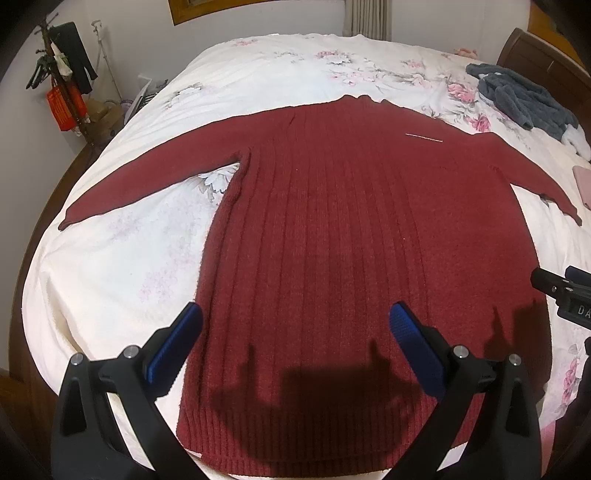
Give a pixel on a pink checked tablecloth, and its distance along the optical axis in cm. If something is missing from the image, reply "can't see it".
can't see it
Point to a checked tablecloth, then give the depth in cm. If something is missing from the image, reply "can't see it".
can't see it
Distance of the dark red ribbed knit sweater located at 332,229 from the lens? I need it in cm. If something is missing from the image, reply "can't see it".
23.9 centimeters
